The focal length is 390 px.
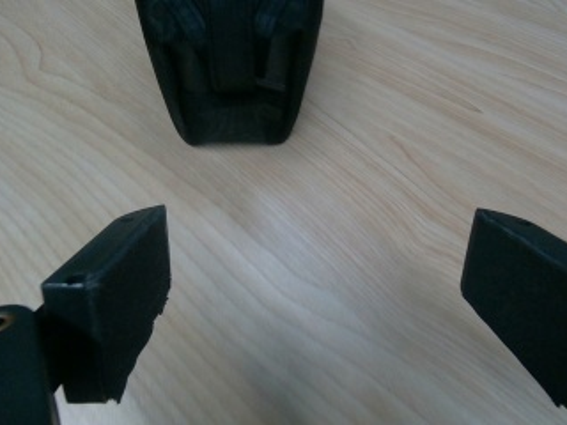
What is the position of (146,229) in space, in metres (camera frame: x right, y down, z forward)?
(-0.030, 0.004, 0.084)

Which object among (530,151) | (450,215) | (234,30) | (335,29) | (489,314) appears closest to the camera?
(489,314)

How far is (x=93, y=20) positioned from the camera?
0.898 feet

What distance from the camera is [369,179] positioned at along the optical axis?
192 millimetres

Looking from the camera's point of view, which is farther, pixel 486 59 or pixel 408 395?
pixel 486 59

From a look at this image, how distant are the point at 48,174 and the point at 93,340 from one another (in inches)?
6.00

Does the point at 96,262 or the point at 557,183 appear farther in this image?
the point at 557,183

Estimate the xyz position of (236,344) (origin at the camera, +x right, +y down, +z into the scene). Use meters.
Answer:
(-0.017, 0.048, 0.141)

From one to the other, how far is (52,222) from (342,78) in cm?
18.1

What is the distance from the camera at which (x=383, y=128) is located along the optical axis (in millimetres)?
216

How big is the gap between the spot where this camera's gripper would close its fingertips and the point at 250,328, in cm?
5.3

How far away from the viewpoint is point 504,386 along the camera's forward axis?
136 millimetres

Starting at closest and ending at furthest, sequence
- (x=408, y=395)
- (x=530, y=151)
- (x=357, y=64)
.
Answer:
(x=408, y=395), (x=530, y=151), (x=357, y=64)

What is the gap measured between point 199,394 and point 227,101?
0.406 feet

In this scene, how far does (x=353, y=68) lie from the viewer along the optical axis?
25.0 cm

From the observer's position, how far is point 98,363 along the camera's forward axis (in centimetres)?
6.6

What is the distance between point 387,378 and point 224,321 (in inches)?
2.45

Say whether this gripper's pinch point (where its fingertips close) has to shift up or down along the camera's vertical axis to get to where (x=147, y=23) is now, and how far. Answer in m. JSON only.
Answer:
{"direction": "up", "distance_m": 0.083}

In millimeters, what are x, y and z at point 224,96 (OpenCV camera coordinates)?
(-27, -53, 177)

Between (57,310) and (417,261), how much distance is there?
13.9 centimetres

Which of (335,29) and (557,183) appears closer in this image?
(557,183)

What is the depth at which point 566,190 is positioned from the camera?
0.636 ft

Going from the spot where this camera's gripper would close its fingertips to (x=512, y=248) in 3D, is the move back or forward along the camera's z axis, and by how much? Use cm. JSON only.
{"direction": "back", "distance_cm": 3.1}

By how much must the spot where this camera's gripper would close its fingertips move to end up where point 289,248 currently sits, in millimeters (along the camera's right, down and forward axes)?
(-4, 9, 54)

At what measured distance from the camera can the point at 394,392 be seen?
0.134 m

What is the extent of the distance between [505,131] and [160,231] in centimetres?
20.6

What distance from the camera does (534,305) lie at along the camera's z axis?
0.251 ft
